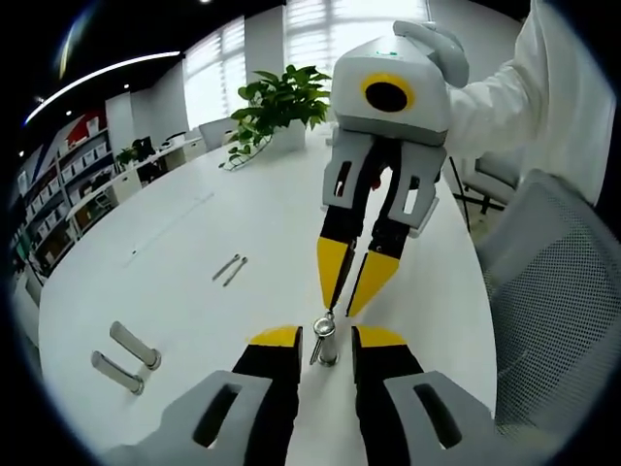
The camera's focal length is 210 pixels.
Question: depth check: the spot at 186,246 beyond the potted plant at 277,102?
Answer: nope

